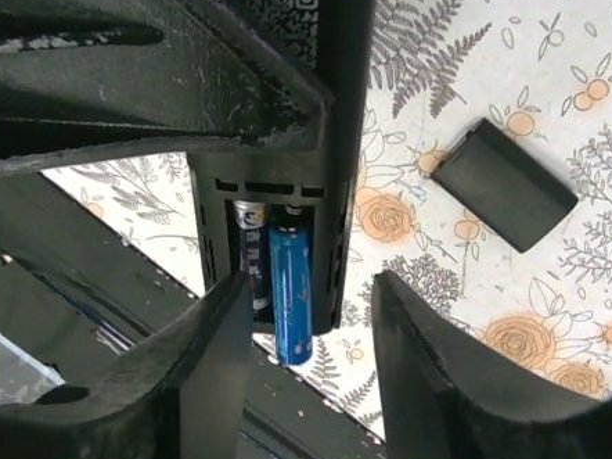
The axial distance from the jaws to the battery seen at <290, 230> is 0.8 centimetres.
